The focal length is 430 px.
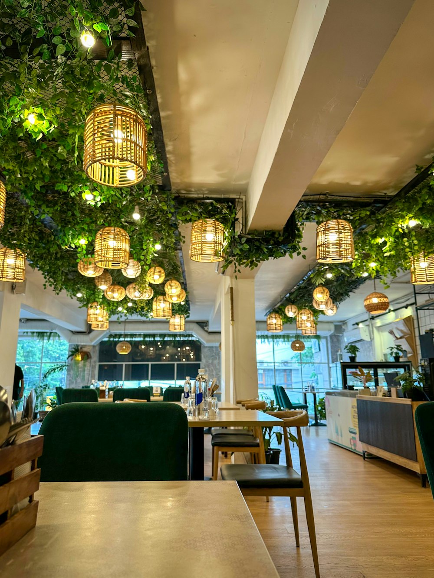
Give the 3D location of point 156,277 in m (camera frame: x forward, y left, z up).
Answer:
(6.41, 0.90, 0.17)

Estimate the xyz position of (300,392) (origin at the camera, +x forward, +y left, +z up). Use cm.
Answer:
(1542, -299, -374)

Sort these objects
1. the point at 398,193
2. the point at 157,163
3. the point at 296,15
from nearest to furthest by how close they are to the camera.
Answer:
the point at 296,15 < the point at 157,163 < the point at 398,193

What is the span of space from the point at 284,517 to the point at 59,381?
44.8 feet

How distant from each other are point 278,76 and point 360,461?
523 cm

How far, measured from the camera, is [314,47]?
219 centimetres

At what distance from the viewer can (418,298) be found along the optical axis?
999cm

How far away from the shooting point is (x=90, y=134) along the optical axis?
2.39 meters

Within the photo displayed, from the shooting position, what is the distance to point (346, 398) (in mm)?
7031

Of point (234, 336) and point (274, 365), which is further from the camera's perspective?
point (274, 365)

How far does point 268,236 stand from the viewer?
4.89m

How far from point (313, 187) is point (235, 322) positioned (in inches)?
84.0

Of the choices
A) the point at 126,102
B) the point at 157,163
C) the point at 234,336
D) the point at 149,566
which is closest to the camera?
the point at 149,566

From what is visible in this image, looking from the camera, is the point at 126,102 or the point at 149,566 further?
the point at 126,102

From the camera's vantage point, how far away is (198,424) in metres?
2.42

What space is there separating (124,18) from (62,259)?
4.47 m

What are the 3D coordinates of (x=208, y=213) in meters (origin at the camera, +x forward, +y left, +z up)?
(5.05, 0.10, 0.89)

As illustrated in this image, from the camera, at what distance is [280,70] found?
3027mm

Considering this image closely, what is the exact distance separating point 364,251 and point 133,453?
15.2 feet

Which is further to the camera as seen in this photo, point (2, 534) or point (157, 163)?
point (157, 163)

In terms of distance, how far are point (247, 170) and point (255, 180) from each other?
0.36 m

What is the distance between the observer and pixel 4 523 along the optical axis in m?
0.63

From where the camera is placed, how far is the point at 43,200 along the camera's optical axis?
462cm
